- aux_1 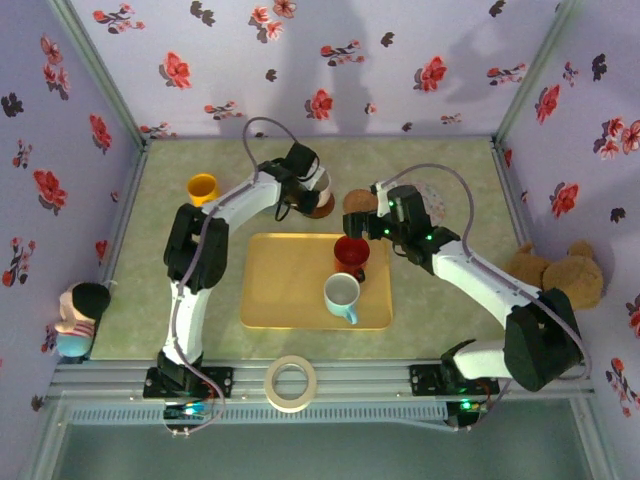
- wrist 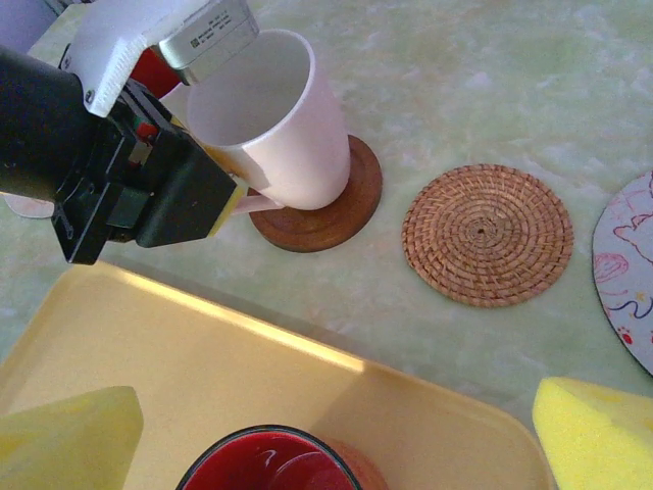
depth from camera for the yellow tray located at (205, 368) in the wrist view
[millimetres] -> Roughly 275 mm from the viewpoint.
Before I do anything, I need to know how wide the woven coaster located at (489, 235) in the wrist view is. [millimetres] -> Around 106 mm across.
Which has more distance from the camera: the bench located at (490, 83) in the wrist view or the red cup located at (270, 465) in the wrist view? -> I think the bench.
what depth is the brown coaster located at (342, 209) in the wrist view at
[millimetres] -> Close to 297 mm.
